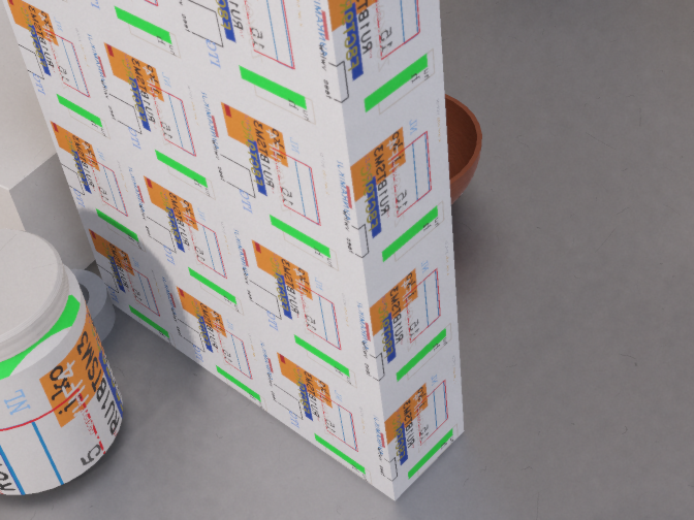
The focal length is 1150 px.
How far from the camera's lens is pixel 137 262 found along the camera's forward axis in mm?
607

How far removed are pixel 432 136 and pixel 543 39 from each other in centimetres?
41.0

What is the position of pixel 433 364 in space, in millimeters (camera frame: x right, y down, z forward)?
(39, 48, 524)

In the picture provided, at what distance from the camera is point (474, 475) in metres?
0.561

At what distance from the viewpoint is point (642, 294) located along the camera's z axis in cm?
63.5

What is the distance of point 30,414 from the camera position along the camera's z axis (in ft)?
1.766

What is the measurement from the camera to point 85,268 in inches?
27.51

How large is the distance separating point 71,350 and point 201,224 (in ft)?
0.286

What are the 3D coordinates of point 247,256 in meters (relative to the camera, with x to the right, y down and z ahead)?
(-0.044, -0.002, 0.511)

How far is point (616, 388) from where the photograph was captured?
1.937 ft

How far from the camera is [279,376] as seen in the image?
56.4 centimetres

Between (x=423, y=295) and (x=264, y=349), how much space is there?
10.3 centimetres

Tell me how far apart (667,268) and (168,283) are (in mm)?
278

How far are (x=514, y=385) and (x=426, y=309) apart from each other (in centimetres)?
12.3

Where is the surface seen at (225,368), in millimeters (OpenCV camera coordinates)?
(-64, 57, 608)

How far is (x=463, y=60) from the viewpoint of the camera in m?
0.814

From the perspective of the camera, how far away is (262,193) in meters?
0.467
